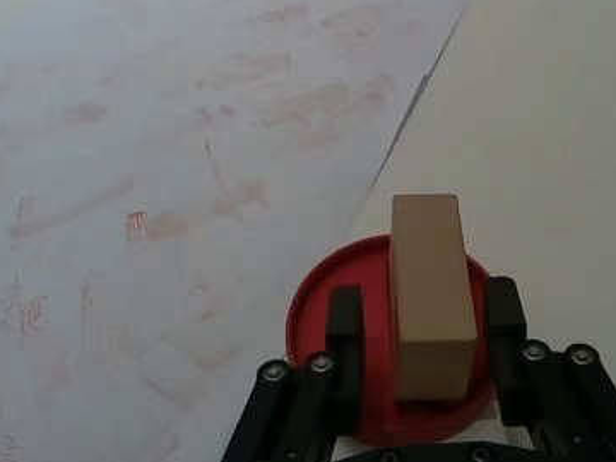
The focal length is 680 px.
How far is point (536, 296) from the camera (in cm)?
21.2
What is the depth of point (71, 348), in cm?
19.8
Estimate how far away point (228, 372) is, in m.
0.193
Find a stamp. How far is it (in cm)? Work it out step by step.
Pixel: (428, 291)
Opposite edges: (426, 195), (440, 401)
Size in pixels = √((440 − 426)² + (401 − 195)²) = 206 px
Actual size ≈ 5.1 cm
Distance = focal length × actual size ÷ size in pixels = 680 × 5.1 ÷ 206 = 16.8 cm
